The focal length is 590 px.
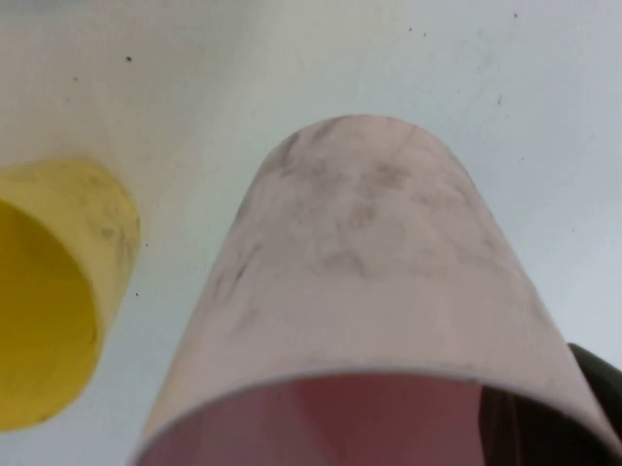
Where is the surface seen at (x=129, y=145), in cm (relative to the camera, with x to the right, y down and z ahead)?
(-7.9, -4.3, 26.1)

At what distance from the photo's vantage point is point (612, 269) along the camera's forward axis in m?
0.272

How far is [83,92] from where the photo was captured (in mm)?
257

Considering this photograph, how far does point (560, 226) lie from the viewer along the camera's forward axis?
26.7 centimetres

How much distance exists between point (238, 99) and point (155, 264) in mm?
85

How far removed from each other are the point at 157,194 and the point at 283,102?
7.0 centimetres

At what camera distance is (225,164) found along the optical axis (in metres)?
0.263

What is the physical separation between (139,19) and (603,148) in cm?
20.8

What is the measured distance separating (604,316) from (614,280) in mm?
18

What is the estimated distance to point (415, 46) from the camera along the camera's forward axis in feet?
0.821

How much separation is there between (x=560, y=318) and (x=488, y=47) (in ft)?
0.423

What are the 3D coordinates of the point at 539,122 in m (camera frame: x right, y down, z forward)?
(0.101, -0.052, 0.257)

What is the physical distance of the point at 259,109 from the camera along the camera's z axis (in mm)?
258

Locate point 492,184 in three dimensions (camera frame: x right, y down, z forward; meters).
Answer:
(0.083, -0.025, 0.263)

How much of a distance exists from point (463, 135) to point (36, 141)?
188 millimetres

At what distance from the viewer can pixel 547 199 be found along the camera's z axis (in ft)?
0.868

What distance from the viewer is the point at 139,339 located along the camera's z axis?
0.280 meters

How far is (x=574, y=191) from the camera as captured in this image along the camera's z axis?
0.865ft
